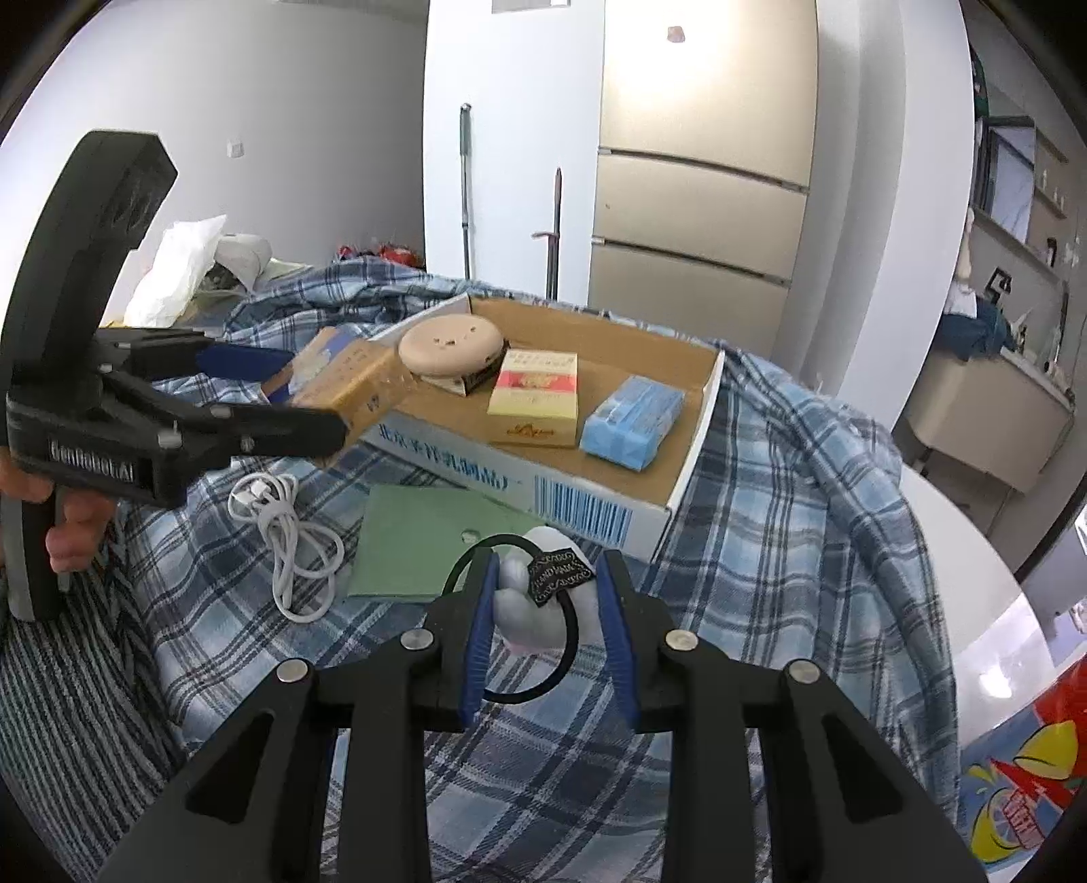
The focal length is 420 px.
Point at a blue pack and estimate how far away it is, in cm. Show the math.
Pixel: (624, 430)
Edges: (597, 407), (666, 433)
Span in pixels = √((666 - 597)² + (433 - 407)²) = 74 px
True span ≈ 4.6 cm
Distance from the camera = focal length × true span / span in pixels = 420 × 4.6 / 74 = 26.1 cm
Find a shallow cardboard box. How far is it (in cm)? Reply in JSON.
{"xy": [590, 498], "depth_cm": 19.0}
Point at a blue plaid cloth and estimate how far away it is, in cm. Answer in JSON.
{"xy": [794, 547], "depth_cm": 20.8}
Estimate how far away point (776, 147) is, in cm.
65.4
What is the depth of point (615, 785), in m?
0.115
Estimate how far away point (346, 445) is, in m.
0.150
